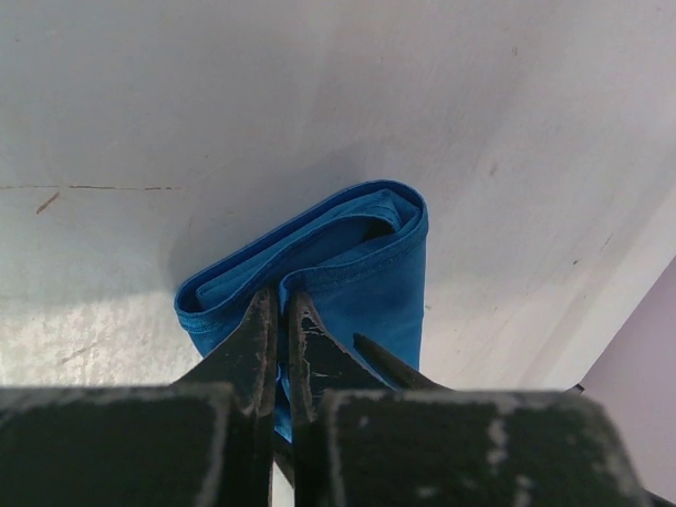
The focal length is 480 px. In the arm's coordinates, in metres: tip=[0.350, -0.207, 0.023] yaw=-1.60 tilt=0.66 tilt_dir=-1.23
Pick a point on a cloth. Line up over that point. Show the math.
Cloth: pixel (343, 252)
Going straight down, the gripper lands at: (263, 276)
Offset right in the picture ≈ 0.020 m
Offset up in the picture ≈ 0.012 m
Picture right, in the arm's axes = (cos(yaw), sin(yaw)) = (cos(-1.60), sin(-1.60)) = (-0.029, -1.000)
Picture up, in the arm's axes = (-sin(yaw), cos(yaw)) = (1.000, -0.029)
Move = offset right × picture right + offset up × picture up = 0.020 × (-0.029, -1.000) + 0.012 × (1.000, -0.029) = (0.011, -0.020) m
Goal = tip + move = (0.350, -0.207) + (0.011, -0.020) = (0.361, -0.227) m
Distance to move = √(0.011² + (-0.020)²) = 0.023 m
Already lined up (within 0.02 m)? 0.023 ≥ 0.02, so no
